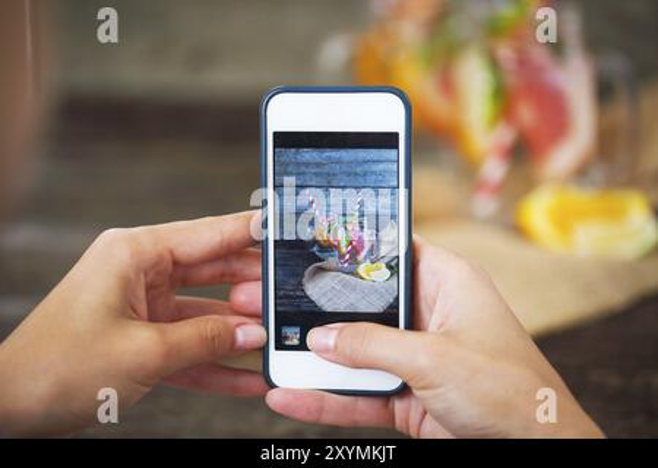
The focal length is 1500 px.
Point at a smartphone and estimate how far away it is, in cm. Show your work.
Pixel: (334, 227)
Edges: (325, 388), (342, 89)
Size in the image = √((342 - 325)² + (388 - 89)²) = 299 px
Actual size ≈ 12.3 cm
Distance = focal length × actual size / size in the image = 1500 × 12.3 / 299 = 61.7 cm
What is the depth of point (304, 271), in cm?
62.1
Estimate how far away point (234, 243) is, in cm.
64.2
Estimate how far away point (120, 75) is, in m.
0.763
